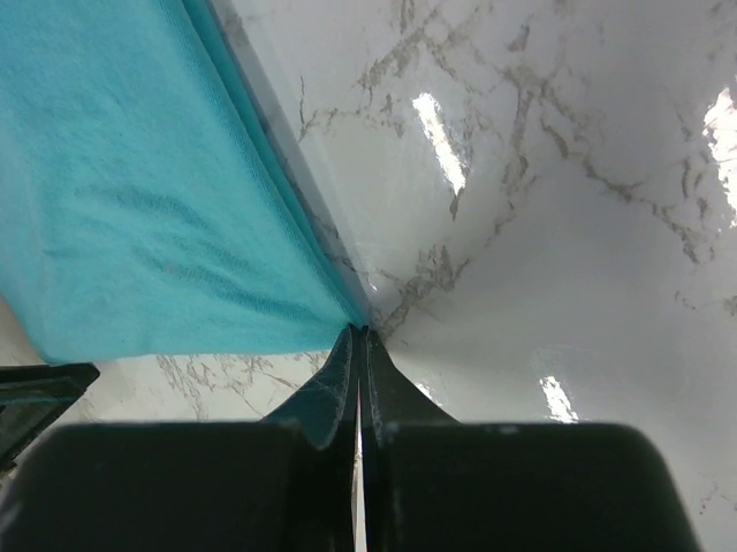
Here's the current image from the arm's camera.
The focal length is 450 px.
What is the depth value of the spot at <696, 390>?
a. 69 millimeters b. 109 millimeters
b
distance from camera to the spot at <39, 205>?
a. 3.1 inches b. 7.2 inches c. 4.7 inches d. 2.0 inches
b
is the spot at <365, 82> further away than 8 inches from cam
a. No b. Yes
a
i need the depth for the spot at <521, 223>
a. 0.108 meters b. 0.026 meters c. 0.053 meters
a
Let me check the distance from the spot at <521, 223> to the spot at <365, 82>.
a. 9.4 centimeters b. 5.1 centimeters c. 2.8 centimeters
b
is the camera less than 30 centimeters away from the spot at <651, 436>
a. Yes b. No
a
